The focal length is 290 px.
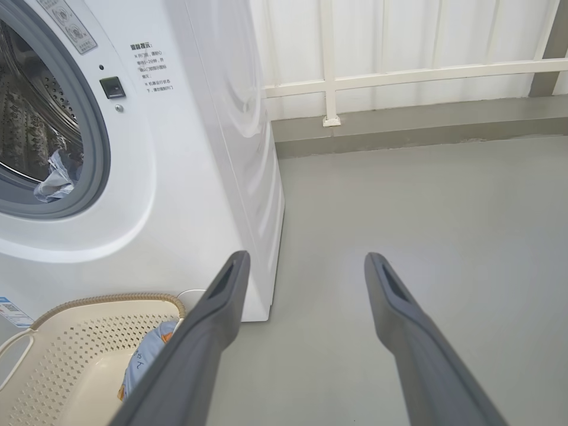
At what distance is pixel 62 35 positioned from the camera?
29.5 cm

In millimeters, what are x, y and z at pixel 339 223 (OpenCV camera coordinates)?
(149, 28, 780)

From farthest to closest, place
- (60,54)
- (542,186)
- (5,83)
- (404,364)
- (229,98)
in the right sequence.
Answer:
(542,186) > (5,83) > (229,98) > (60,54) > (404,364)

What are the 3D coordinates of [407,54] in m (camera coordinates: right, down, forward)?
(0.437, -0.557, 1.004)

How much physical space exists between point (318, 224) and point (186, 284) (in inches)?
15.68

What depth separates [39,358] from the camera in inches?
19.08

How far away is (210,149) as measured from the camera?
34.6cm

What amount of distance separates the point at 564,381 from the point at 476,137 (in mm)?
847

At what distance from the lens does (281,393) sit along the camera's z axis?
46.7 centimetres

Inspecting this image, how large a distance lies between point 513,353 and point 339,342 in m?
0.279

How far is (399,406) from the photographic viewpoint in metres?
0.416

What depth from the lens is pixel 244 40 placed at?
0.500 meters

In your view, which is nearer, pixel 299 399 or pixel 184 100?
pixel 184 100

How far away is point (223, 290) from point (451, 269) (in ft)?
2.099

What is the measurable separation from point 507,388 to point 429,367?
51.2cm

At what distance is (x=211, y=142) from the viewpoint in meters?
0.345

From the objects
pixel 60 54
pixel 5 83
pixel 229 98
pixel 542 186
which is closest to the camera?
pixel 60 54

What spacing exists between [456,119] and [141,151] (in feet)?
3.522

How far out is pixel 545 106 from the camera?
3.312 feet

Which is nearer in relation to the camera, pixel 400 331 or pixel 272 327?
pixel 400 331

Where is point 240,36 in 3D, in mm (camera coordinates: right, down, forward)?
(-70, -286, 476)

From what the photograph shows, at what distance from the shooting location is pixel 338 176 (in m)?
0.978

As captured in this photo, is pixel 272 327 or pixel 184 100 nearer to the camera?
pixel 184 100
